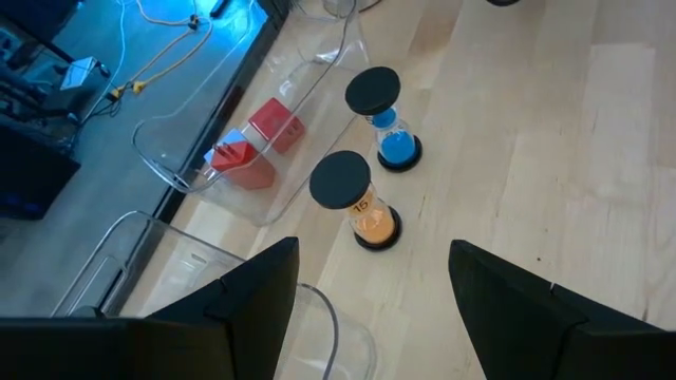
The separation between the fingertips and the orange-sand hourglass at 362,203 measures 14 cm.
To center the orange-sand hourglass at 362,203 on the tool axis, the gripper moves 1 cm to the right and 4 cm down.
